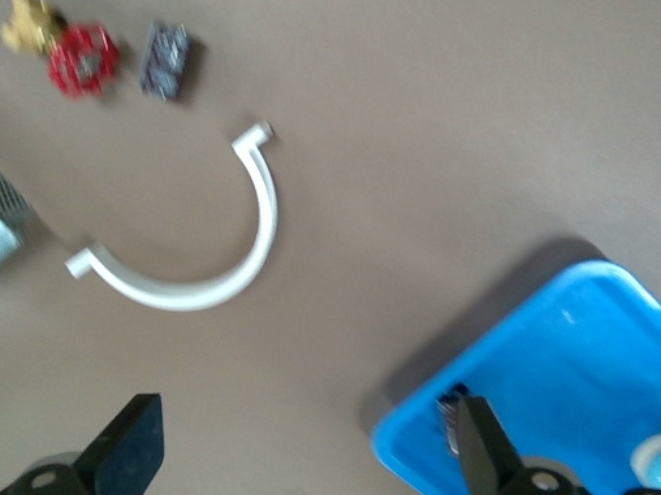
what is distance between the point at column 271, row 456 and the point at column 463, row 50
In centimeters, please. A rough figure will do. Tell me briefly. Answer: 40 cm
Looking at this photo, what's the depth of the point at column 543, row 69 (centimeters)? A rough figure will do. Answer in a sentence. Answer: The point at column 543, row 69 sits about 35 cm away.
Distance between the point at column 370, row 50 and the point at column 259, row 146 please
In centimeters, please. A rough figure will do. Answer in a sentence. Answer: I get 11 cm.
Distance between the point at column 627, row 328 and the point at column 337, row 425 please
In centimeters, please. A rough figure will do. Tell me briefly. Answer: 27 cm
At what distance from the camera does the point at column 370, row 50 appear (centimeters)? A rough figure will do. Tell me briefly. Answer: About 35 cm from the camera.
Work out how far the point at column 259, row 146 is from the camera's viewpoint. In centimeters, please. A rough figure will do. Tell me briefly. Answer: 38 cm or so.
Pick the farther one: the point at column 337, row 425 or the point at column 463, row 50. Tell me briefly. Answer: The point at column 337, row 425.
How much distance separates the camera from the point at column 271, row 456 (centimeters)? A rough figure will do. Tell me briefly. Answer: Approximately 49 cm.
